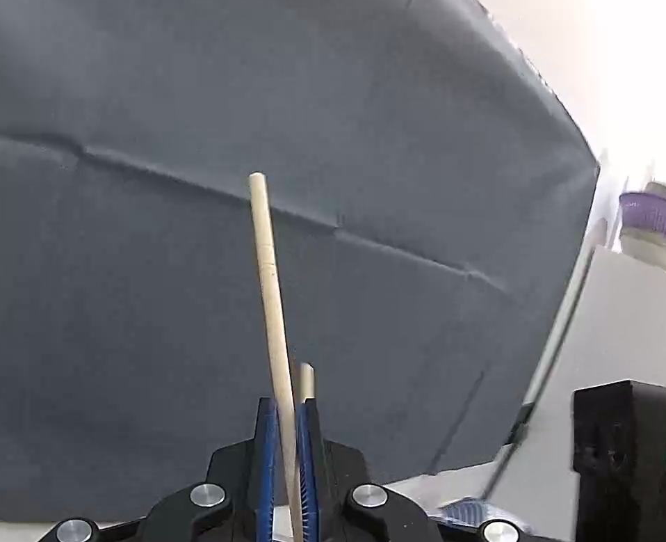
The actual distance between the point at (375, 353) and the point at (627, 449) is close to 33 cm.
In the comparison between the point at (537, 409) and the point at (375, 353), the closer to the camera is the point at (375, 353).
Of the point at (213, 532) and the point at (473, 169), the one nearer the lens is the point at (213, 532).
Measured in 3D, the distance from the point at (146, 39) to the point at (537, 409) is 89 cm.
Of the point at (627, 449) and the point at (457, 96), the shallower in depth is the point at (627, 449).
